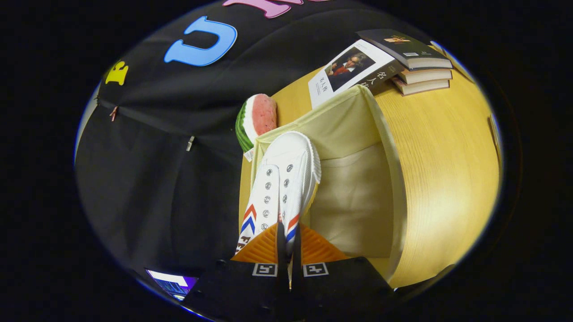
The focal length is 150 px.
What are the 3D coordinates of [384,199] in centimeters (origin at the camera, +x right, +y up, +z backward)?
(17.8, -7.0, -23.1)

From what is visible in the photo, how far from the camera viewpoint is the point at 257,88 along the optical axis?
629 millimetres

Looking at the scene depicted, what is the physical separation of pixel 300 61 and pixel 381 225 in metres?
0.733

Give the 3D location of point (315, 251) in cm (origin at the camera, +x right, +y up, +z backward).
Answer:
(1.8, -7.0, -8.9)

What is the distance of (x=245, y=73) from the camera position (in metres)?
0.531

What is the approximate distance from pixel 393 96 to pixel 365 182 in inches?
9.91

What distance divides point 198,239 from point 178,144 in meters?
0.723

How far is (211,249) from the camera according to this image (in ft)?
2.291

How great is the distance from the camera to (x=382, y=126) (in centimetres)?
11.8

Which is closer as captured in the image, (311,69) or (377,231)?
(377,231)

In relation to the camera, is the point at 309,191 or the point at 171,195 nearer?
the point at 309,191

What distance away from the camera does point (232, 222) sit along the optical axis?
0.877m

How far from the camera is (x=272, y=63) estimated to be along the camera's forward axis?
1.629 feet

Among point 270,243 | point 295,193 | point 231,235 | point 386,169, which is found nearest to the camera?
point 270,243

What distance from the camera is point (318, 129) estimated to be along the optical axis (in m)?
0.212

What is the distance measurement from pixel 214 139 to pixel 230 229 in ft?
2.375

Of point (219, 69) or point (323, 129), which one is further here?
point (219, 69)

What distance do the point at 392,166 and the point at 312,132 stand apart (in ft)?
0.447

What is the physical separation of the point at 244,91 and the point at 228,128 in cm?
33.1

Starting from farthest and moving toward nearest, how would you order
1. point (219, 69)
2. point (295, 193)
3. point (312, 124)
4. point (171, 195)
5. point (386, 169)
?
1. point (171, 195)
2. point (219, 69)
3. point (386, 169)
4. point (312, 124)
5. point (295, 193)

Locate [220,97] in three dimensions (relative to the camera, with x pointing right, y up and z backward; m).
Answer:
(-0.377, 0.428, -0.641)

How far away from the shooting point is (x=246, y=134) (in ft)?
1.455

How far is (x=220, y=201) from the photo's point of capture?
0.875 m
